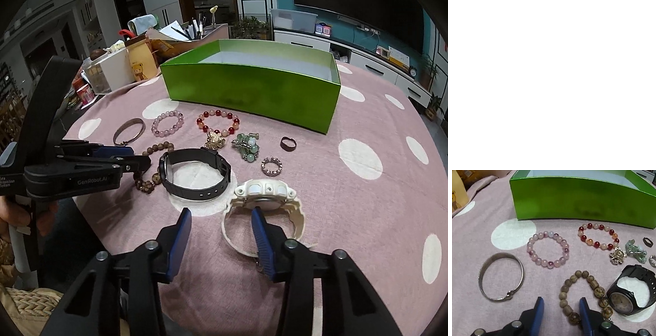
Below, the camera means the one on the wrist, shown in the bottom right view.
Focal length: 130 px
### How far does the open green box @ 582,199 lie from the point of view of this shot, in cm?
17.2 cm

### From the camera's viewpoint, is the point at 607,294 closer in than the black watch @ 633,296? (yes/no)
no

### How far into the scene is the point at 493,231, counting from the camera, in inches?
7.5 in

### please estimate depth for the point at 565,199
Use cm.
17.3 cm

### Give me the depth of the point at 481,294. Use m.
0.127 m

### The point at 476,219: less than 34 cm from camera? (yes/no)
yes

